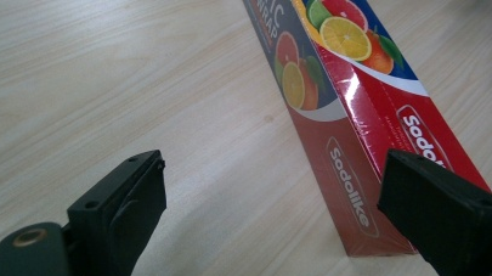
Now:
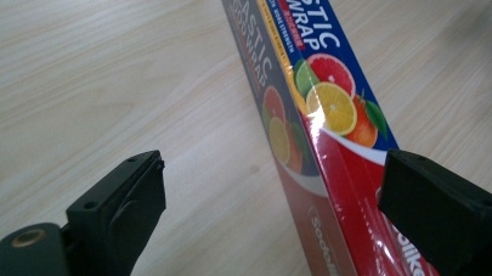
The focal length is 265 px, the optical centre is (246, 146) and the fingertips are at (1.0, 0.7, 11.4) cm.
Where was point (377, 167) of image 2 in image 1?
[395, 90]
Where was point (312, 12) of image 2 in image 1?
out of view
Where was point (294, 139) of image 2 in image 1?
[309, 74]
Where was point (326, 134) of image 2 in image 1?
[341, 59]
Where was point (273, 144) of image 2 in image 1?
[287, 92]
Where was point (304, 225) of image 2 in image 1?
[322, 164]
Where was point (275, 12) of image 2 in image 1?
out of view
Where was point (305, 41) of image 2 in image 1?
out of view
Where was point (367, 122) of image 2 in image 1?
[382, 52]
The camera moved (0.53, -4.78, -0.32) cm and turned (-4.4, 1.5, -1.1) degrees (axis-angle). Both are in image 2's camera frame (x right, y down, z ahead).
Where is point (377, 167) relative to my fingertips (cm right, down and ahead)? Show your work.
In image 1: (395, 90)
Lens distortion: small
Without the rotation = (395, 90) rotated by (4.4, -1.5, 1.1) degrees = (390, 72)
Shift in y = 72 - 167 = -95 px
Pixels from centre = 72 - 146 = -74 px
Depth = (focal length * move down - pixels from centre * move ahead) / shift = (265 * (-4.78) - (-74) * (-0.32)) / (-95) = (-1266.7 - 23.68) / (-95) = -1290.38 / (-95) = 13.6 cm
Right of the camera = (x - centre x) * depth / focal length = (377 - 246) * 13.6 / 265 = 6.7 cm
Down from the camera = (y - centre y) * depth / focal length = (167 - 146) * 13.6 / 265 = 1.1 cm
From the fingertips = (right, down, depth) - fingertips = (6.7, 1.1, 13.6) - (1.0, 0.7, 11.4) = (5.7, 0.4, 2.2) cm
If I closed now, would that point be between the fingertips? no
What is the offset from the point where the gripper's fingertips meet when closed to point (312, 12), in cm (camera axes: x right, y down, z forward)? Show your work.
In image 1: out of view, so can't triangulate
Depth ≈ 16.4 cm
Right of the camera = (x - centre x) * depth / focal length = (312 - 246) * 16.4 / 265 = 4.1 cm
Down from the camera = (y - centre y) * depth / focal length = (12 - 146) * 16.4 / 265 = -8.3 cm
From the fingertips = (right, down, depth) - fingertips = (4.1, -8.3, 16.4) - (1.0, 0.7, 11.4) = (3.1, -9.0, 5.0) cm
If I closed now, would that point be between the fingertips? no
